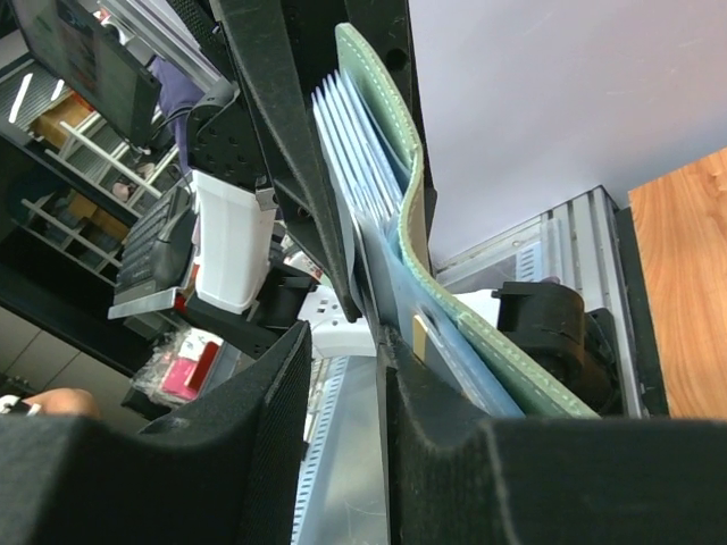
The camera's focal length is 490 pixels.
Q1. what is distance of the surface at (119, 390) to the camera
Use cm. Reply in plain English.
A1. The surface at (119, 390) is at a depth of 391.0 centimeters.

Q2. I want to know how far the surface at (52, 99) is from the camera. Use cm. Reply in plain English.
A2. In this image, the depth of the surface at (52, 99) is roughly 387.2 centimeters.

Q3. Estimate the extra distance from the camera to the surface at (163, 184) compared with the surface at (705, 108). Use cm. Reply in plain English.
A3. Behind the surface at (705, 108), at a greater camera distance, sits the surface at (163, 184), by 363.8 centimeters.

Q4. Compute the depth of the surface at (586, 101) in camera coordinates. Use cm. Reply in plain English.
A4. From the viewpoint of this photo, the surface at (586, 101) is 57.3 centimeters away.

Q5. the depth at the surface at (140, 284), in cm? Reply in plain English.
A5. From where the picture was taken, the surface at (140, 284) is about 67.2 centimeters away.

